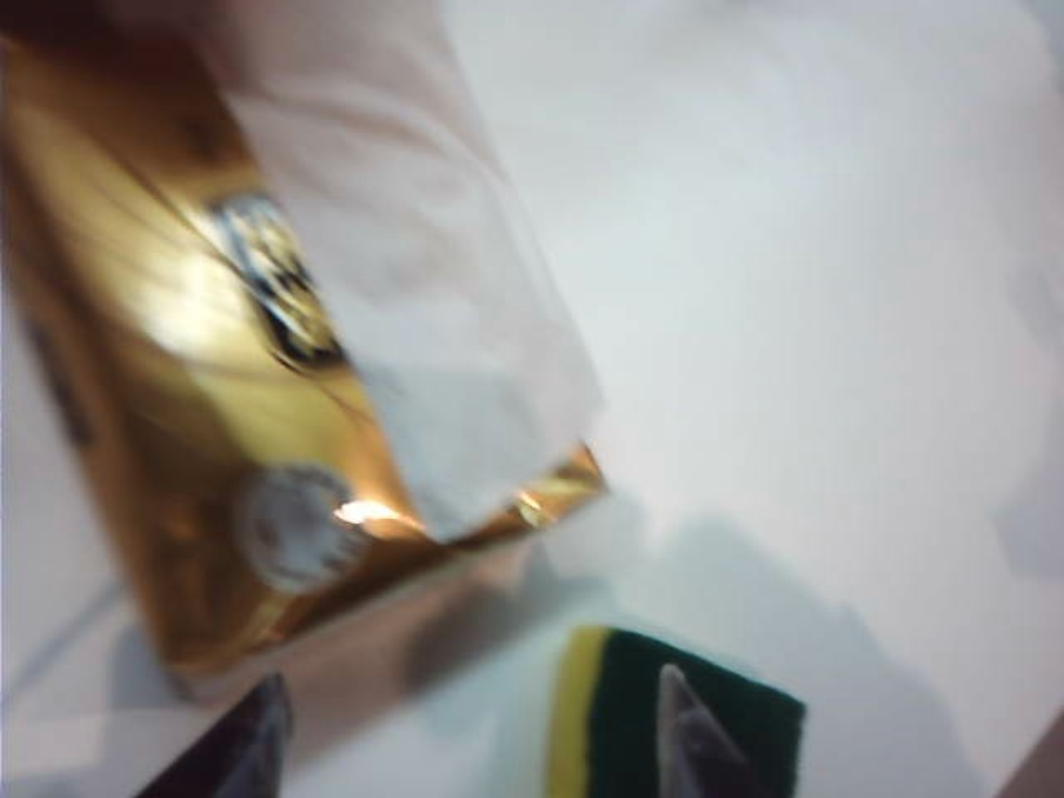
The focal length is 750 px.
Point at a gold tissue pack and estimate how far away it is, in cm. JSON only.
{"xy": [256, 507], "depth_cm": 14.3}
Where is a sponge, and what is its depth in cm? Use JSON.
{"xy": [604, 732], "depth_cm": 19.5}
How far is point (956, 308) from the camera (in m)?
0.379
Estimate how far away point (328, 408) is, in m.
0.151
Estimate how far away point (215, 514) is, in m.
0.143
